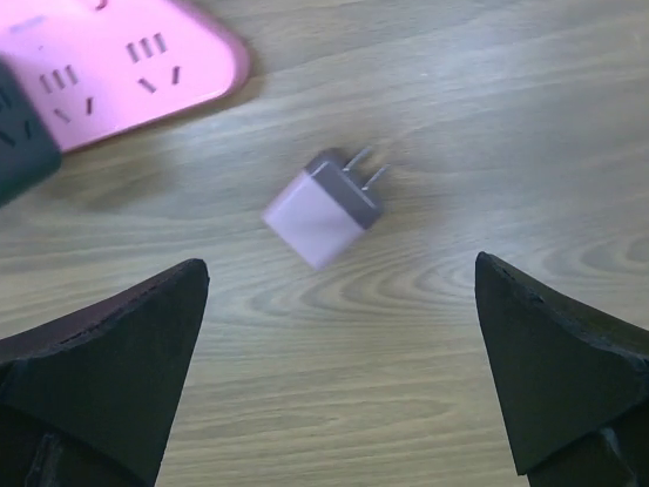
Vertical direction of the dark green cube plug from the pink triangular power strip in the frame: down
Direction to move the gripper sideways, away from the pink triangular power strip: right.
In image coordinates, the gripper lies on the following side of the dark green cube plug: right.
